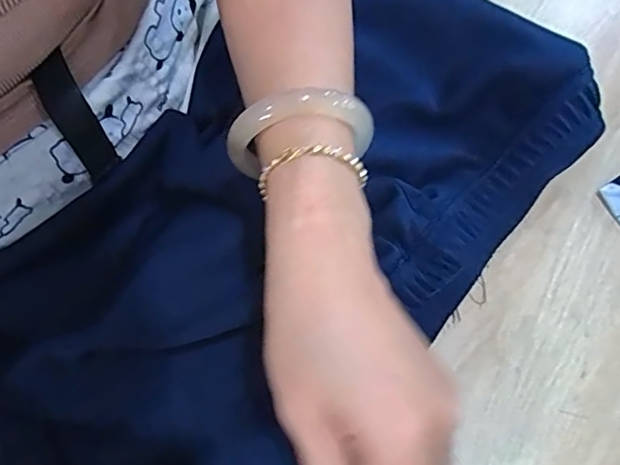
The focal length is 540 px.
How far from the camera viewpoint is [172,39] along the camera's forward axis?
1.200 feet

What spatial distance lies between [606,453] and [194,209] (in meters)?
0.27

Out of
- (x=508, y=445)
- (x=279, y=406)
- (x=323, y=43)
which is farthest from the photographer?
(x=508, y=445)

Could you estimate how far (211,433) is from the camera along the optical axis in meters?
0.27

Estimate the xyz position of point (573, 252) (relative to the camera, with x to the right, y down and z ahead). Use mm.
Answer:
(160, 13, 354)

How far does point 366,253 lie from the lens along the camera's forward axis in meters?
0.23

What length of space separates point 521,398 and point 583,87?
188 millimetres

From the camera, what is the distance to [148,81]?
0.36 meters

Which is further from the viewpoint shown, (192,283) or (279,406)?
(192,283)

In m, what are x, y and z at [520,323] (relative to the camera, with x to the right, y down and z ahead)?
(0.123, 0.055, 0.335)

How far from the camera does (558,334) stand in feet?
1.10

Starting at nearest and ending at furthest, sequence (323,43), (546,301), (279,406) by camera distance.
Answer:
(279,406) → (323,43) → (546,301)

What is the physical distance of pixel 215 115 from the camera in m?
0.38

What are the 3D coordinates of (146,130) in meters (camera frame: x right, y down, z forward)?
(-0.115, -0.070, 0.372)

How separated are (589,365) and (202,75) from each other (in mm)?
313

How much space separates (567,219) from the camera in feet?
1.18

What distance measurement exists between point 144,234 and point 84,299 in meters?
0.06

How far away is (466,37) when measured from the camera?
0.37 meters

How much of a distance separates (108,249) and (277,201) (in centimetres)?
17.6

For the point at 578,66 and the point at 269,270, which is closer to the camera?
the point at 269,270

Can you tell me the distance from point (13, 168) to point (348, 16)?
0.689ft

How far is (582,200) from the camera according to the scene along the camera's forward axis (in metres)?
0.37
